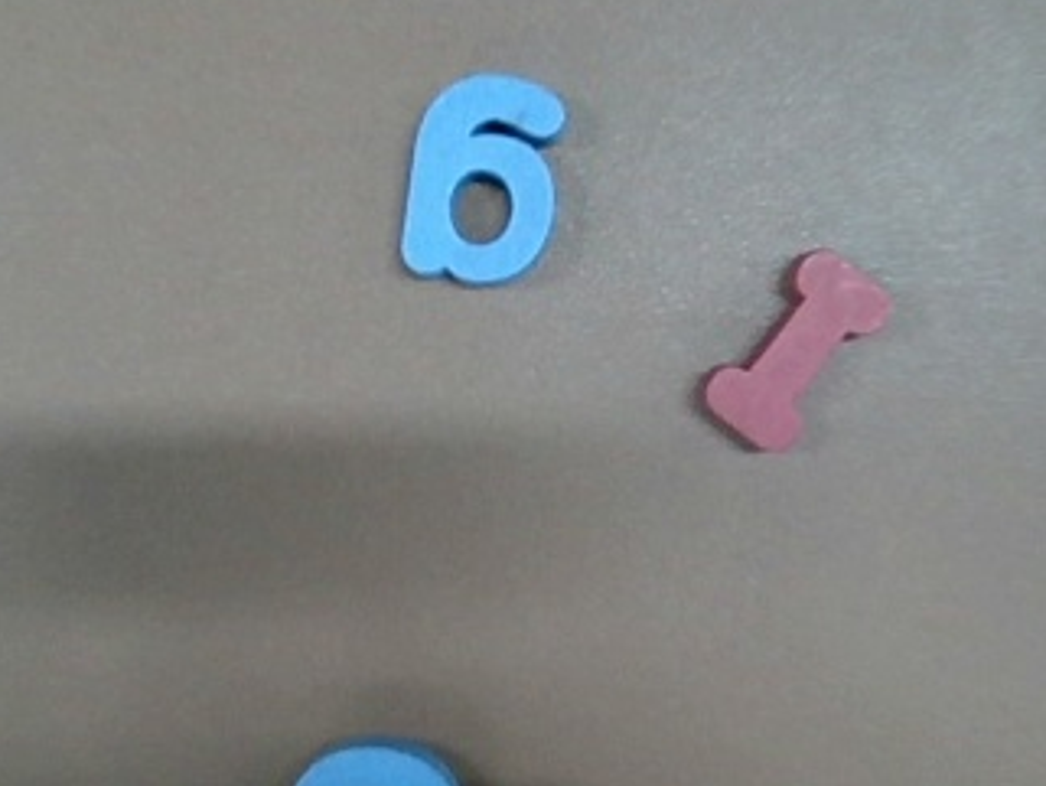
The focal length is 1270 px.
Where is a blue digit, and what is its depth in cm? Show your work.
Position in the image: (487, 132)
Opposite edges: (471, 281), (496, 77)
Apparent span = sqrt((496 - 471)^2 + (281 - 77)^2) = 206 px
Physical span ≈ 3.3 cm
Distance = focal length * physical span / apparent span = 1270 * 3.3 / 206 = 20.3 cm
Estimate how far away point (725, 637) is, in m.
0.217
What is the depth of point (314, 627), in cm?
22.0
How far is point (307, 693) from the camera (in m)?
0.222
